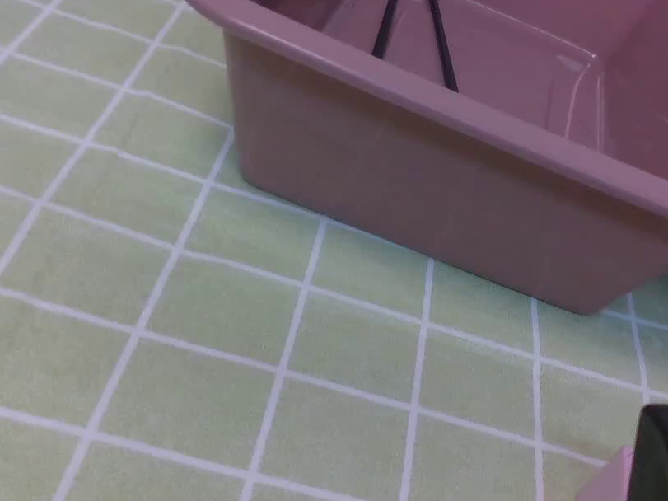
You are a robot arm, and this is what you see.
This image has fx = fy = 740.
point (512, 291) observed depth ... 30 cm
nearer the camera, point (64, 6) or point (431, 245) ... Point (431, 245)
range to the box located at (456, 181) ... 26 cm
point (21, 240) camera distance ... 26 cm
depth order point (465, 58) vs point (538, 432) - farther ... Point (465, 58)
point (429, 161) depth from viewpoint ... 25 cm
